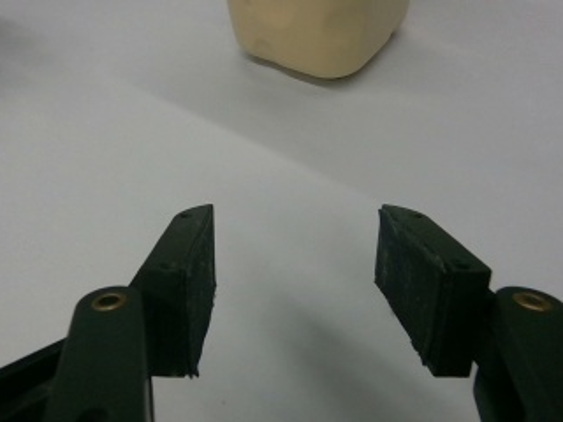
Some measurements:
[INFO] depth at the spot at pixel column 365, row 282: 14.0 centimetres
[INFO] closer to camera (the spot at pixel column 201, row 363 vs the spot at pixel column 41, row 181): the spot at pixel column 201, row 363
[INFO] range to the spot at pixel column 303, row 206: 16.1 centimetres
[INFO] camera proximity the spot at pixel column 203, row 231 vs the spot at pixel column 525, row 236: the spot at pixel column 203, row 231
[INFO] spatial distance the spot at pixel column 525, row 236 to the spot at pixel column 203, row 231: 12.3 centimetres
